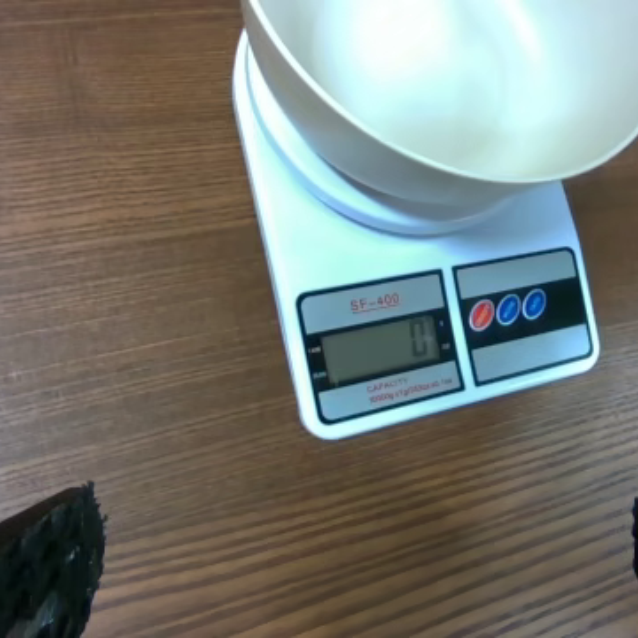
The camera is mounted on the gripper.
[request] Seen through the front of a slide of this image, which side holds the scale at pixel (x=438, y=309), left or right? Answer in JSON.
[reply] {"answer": "right"}
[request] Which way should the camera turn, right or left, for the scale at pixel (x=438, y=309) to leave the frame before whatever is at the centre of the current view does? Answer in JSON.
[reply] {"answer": "left"}
